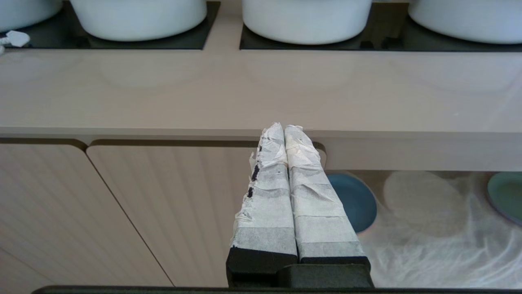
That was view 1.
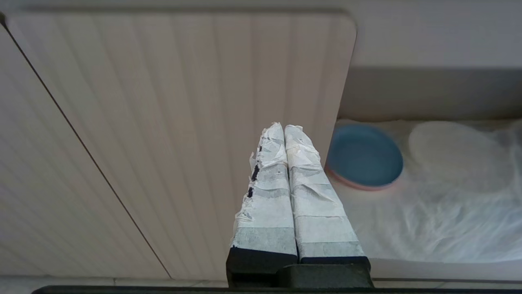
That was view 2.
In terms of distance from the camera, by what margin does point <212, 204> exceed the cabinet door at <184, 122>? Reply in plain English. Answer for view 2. Behind the cabinet door at <184, 122>, at a greater camera distance, sits point <212, 204>, by 14.3 cm.
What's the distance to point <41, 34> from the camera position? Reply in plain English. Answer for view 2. The depth of point <41, 34> is 30.1 cm.
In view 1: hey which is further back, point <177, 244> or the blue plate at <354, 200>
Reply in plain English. In terms of distance to the camera, between point <177, 244> and the blue plate at <354, 200> the larger belongs to the blue plate at <354, 200>.
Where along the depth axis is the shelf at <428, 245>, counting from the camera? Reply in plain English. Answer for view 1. The shelf at <428, 245> sits 73.1 cm from the camera.
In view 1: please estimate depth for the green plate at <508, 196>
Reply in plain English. The green plate at <508, 196> has a depth from the camera of 80.0 cm.
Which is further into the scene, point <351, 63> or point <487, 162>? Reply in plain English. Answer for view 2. Checking point <351, 63> against point <487, 162>, the farther from the camera turns out to be point <487, 162>.
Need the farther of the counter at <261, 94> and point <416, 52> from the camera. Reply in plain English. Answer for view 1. Between the counter at <261, 94> and point <416, 52>, the greater distance from the camera belongs to point <416, 52>.
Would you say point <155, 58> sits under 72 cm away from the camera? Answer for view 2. yes
